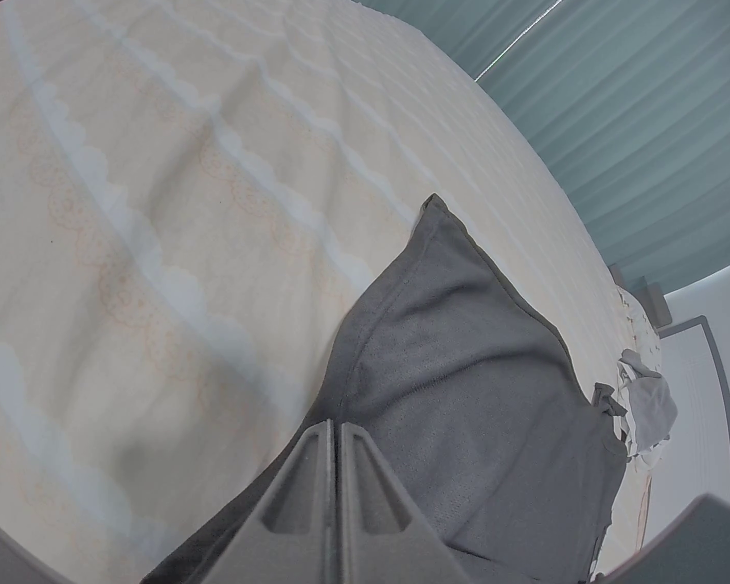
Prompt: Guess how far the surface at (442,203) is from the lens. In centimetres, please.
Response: 21 centimetres

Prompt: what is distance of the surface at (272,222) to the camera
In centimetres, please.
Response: 13 centimetres

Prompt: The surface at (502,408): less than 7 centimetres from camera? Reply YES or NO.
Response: NO

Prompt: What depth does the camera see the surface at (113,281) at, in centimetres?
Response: 8 centimetres

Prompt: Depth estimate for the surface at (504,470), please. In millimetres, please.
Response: 151 millimetres

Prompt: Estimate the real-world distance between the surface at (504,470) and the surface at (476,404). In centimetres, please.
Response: 5 centimetres

